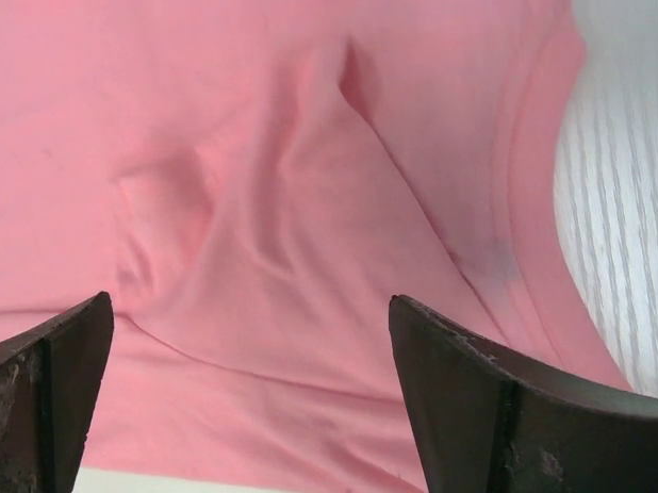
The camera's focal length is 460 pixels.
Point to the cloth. (258, 248)
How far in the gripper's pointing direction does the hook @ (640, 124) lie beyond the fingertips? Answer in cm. Hook not visible
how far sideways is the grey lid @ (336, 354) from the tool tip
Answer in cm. Grey lid not visible
